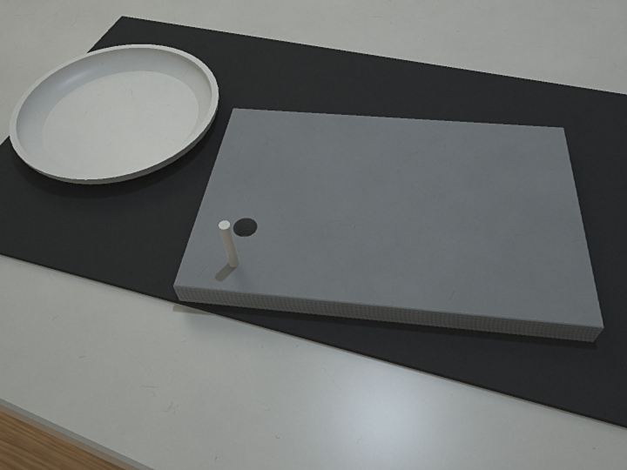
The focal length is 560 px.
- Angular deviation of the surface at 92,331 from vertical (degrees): 90°
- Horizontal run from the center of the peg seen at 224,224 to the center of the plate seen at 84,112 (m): 0.15 m
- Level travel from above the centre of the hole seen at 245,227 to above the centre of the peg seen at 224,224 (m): 0.02 m
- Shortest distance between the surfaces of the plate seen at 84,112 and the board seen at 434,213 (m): 0.01 m
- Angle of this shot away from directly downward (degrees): 38°
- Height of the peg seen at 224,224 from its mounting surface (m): 0.03 m
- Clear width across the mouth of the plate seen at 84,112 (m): 0.12 m
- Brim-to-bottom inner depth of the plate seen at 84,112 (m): 0.01 m
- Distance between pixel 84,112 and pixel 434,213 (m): 0.24 m
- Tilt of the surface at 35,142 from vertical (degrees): 62°
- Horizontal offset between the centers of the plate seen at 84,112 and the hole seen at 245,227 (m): 0.14 m
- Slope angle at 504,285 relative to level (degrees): 0°
